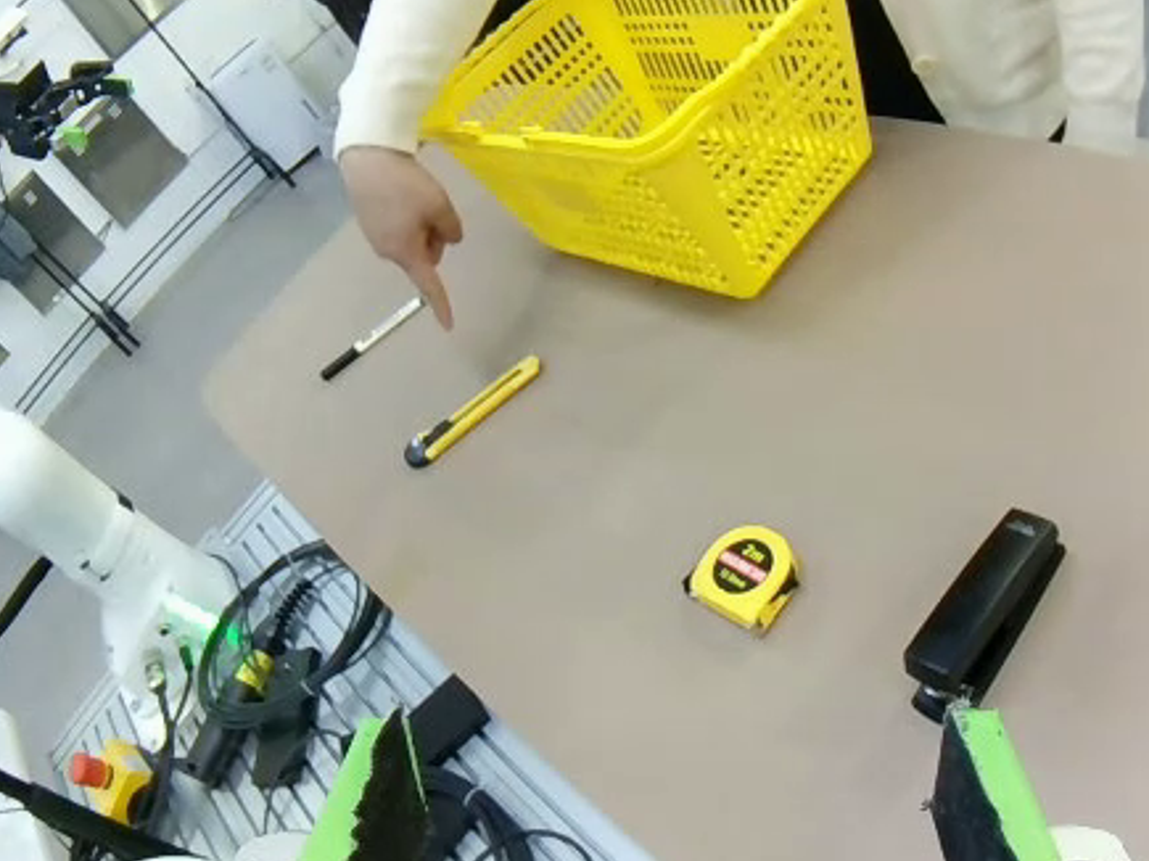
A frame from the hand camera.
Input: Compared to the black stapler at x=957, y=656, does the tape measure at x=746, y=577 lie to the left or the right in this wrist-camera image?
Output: left
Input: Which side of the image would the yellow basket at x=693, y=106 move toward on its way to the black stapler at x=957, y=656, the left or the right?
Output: right
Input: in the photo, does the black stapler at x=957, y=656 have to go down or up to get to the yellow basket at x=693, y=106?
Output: up
